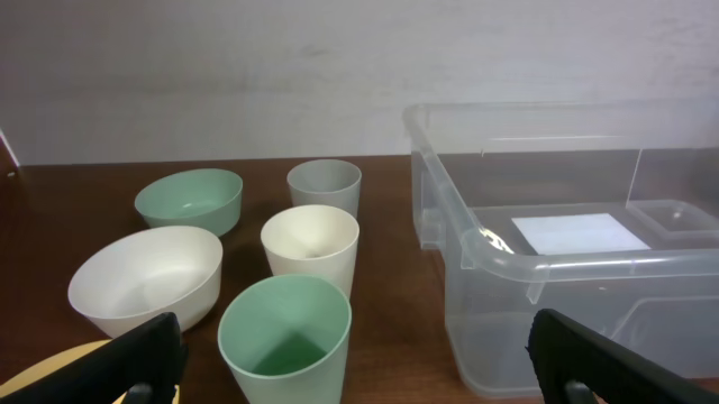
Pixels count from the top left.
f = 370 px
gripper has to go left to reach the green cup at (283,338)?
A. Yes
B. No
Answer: A.
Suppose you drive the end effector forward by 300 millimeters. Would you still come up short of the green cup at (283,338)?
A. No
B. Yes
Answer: A.
